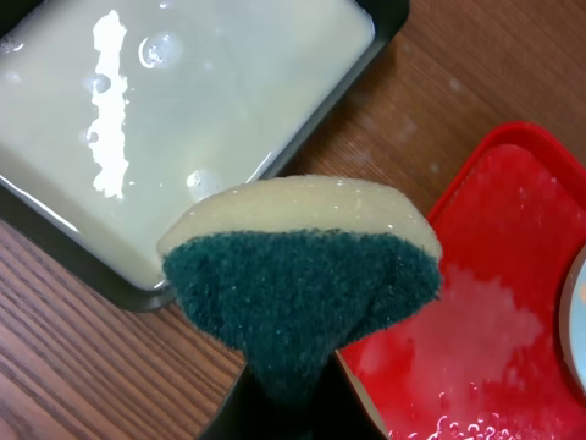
[request] What's the as-the-crow-flies distance from the point at (274, 372) to the point at (338, 367)? Answer in centimetres.
[reply] About 1.4 centimetres, straight-line.
[request] What's the as-the-crow-flies distance from the point at (126, 331) to the point at (430, 397)? Answer in centimetres.
[reply] About 21.4 centimetres, straight-line.
[request] What's the as-the-crow-flies distance from the point at (195, 27) to the point at (88, 381)? Answer in centimetres.
[reply] About 23.5 centimetres, straight-line.
[request] Is it more than 10 centimetres from the camera to the point at (88, 381)? Return a boolean.
[reply] true
[request] Which has the larger depth value, the point at (274, 372) or the point at (126, 331)?
[reply] That's the point at (126, 331).
[request] What distance separates the point at (429, 416) from the camera? Answer in centimetres.
[reply] 28.2 centimetres, roughly.
[request] I wonder if the point at (430, 397) is further away from the camera than the point at (338, 367). Return a boolean.
[reply] true
